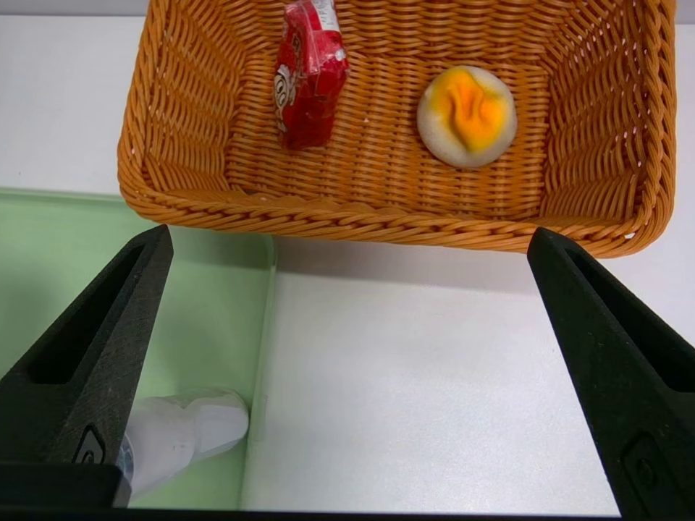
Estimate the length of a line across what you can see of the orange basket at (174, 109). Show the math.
Actual size: about 29.5 cm
Edges: (122, 129), (675, 129)
Size in the image = 675 - 122 = 553 px
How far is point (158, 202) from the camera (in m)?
0.262
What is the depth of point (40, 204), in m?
0.371
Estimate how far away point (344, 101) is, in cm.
34.3
